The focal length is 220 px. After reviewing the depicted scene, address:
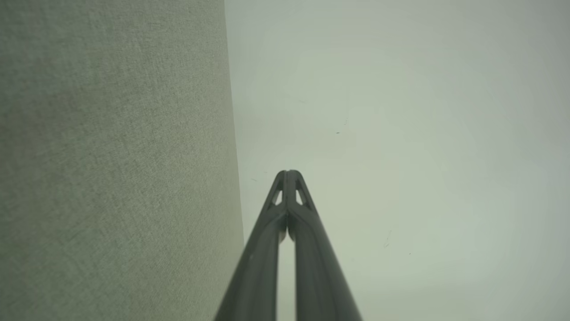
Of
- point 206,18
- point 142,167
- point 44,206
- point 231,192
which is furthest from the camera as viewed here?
point 231,192

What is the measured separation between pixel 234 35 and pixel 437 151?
571 mm

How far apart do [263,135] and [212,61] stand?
0.39 metres

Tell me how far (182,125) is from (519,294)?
117.5cm

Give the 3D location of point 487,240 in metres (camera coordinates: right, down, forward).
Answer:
(0.612, 0.255, 0.624)

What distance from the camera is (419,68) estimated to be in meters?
0.47

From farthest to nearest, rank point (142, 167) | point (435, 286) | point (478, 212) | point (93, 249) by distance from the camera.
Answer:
point (435, 286) > point (478, 212) > point (142, 167) > point (93, 249)

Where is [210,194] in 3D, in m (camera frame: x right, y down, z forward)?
(-0.082, 0.045, 0.246)

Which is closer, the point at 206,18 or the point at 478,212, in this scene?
the point at 206,18

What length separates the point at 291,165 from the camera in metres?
0.65

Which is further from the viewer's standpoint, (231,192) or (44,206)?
(231,192)

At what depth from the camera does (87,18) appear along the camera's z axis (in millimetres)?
97

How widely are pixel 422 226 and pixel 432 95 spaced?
40.1 cm

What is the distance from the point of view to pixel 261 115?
0.58 meters

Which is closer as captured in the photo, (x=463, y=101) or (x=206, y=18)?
(x=206, y=18)

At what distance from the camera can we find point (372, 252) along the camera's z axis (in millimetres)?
743

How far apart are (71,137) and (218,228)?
0.682 ft

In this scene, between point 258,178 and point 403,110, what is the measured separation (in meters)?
0.44

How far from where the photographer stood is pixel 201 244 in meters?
0.23

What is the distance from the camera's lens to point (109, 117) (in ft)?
0.38

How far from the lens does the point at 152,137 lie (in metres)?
0.15

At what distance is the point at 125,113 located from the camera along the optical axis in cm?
12.5

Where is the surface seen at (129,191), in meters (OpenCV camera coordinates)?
(-0.094, 0.023, 0.131)
